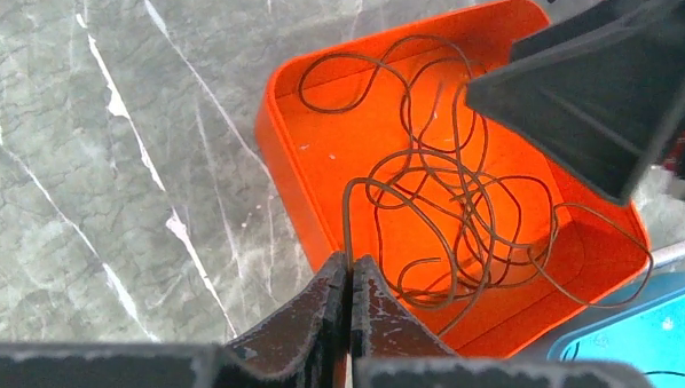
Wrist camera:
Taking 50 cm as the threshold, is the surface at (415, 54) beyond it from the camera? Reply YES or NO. NO
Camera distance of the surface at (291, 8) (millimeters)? 316 mm
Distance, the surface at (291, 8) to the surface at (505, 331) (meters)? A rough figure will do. 0.24 m
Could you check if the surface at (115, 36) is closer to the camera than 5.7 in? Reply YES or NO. NO
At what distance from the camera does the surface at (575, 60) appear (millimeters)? 168 mm
